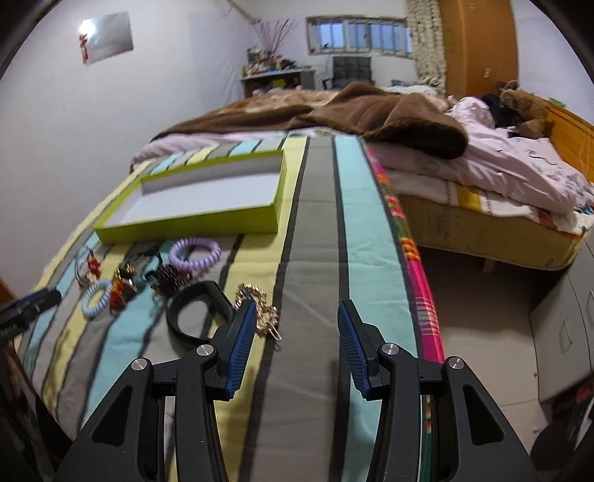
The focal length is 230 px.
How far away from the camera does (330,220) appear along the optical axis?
23.3 centimetres

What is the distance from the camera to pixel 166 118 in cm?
131.9

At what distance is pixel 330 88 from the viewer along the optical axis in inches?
81.16

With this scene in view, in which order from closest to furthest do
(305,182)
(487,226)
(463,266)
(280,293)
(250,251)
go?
(280,293) < (250,251) < (305,182) < (487,226) < (463,266)

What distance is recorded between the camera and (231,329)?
91 mm

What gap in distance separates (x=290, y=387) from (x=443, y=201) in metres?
0.550

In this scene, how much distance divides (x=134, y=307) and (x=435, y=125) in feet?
2.056

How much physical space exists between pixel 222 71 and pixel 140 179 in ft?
7.144

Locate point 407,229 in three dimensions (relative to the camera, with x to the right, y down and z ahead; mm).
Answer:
(117, -20, 217)

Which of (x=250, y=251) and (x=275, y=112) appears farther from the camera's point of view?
(x=275, y=112)

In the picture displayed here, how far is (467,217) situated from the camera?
1.525ft

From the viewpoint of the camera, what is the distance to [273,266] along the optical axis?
0.197 m

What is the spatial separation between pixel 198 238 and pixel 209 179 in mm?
157

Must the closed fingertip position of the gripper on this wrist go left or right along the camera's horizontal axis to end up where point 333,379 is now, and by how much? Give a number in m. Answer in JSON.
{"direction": "right", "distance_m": 0.022}

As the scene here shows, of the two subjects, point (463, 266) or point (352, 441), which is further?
point (463, 266)

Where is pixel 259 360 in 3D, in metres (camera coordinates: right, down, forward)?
(-0.024, 0.074, 0.138)

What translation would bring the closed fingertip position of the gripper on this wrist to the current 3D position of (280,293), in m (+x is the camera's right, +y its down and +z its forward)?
(-0.012, -0.002, 0.047)

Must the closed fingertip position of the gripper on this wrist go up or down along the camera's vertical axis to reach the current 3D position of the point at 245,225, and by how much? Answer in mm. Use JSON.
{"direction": "up", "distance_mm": 61}

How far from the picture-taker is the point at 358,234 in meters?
0.212

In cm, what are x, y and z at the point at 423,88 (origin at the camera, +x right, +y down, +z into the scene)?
(126.0, -158.0, 156.6)

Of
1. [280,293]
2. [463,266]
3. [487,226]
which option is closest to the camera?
[280,293]

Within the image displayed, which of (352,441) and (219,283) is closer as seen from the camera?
(352,441)

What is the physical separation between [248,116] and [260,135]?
243 millimetres

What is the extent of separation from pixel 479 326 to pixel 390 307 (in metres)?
0.685

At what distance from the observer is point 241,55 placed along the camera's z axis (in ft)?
6.051

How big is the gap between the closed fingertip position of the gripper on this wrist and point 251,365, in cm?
5.0

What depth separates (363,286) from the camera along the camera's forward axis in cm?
17.0
